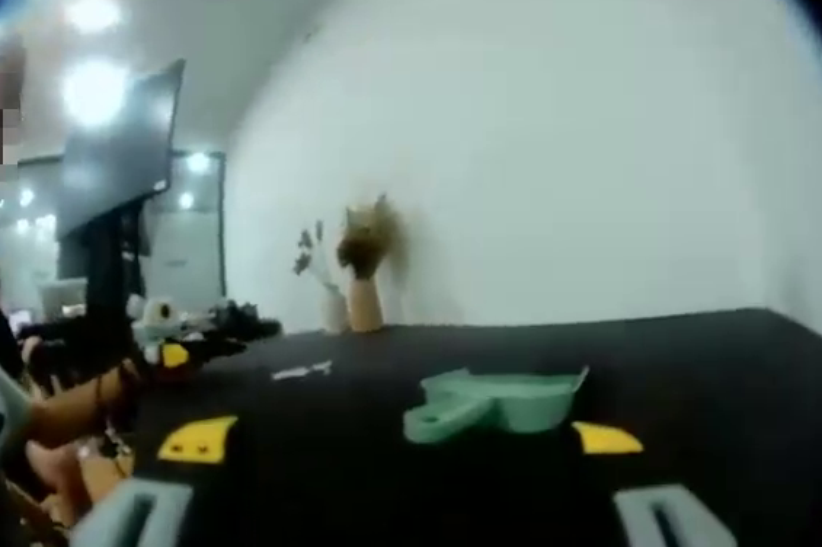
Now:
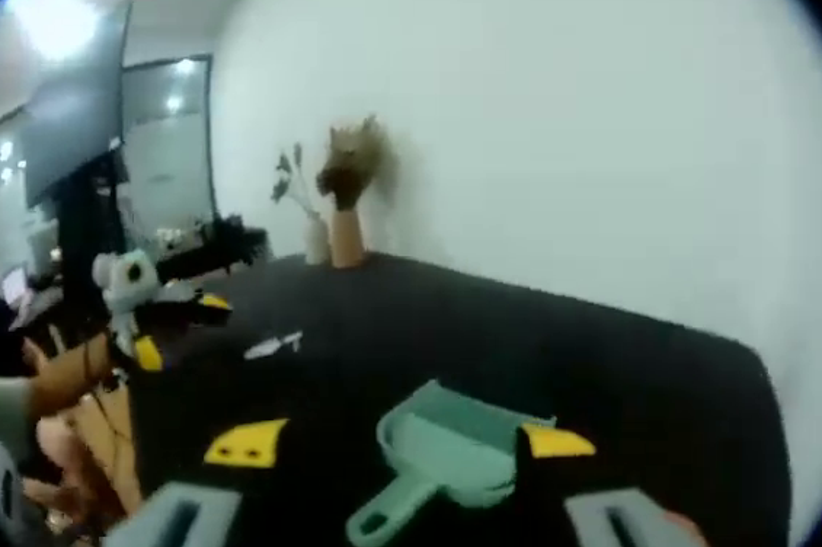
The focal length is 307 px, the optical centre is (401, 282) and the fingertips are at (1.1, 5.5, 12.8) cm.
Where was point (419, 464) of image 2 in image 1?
[467, 393]
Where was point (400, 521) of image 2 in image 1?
[455, 422]
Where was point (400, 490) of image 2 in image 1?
[452, 403]
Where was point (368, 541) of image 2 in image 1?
[424, 434]
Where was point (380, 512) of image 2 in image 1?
[431, 415]
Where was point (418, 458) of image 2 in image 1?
[464, 391]
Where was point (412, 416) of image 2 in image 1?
[450, 379]
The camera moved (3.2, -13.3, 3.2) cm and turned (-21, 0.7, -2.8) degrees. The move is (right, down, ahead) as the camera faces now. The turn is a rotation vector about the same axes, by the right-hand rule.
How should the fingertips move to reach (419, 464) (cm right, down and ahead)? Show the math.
In image 1: (467, 393)
Lens distortion: too large to triangulate
Estimated depth ~ 20.0 cm
Right of the camera ~ 1.3 cm
Down from the camera ~ 13.6 cm
Offset = (right, down, depth) - fingertips = (1.3, 13.6, 20.0) - (1.1, 5.5, 12.8) = (0.2, 8.1, 7.2) cm
Between the fingers? no
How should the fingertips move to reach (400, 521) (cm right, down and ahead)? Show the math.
In image 1: (455, 422)
Lens distortion: too large to triangulate
Estimated depth ~ 15.2 cm
Right of the camera ~ -0.1 cm
Down from the camera ~ 15.3 cm
Offset = (right, down, depth) - fingertips = (-0.1, 15.3, 15.2) - (1.1, 5.5, 12.8) = (-1.2, 9.8, 2.4) cm
Between the fingers? no
